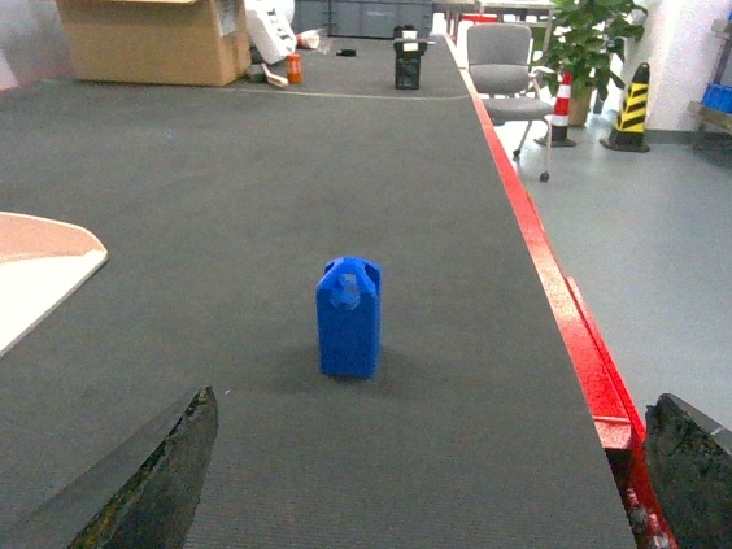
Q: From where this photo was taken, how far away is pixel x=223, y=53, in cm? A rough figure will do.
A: About 152 cm
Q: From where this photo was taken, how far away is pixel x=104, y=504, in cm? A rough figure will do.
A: About 7 cm
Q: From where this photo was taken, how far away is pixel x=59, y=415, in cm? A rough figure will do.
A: About 38 cm
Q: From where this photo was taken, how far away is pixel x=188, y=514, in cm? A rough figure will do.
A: About 9 cm
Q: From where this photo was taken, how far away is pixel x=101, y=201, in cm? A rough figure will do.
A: About 76 cm
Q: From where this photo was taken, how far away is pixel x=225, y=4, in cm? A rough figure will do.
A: About 150 cm
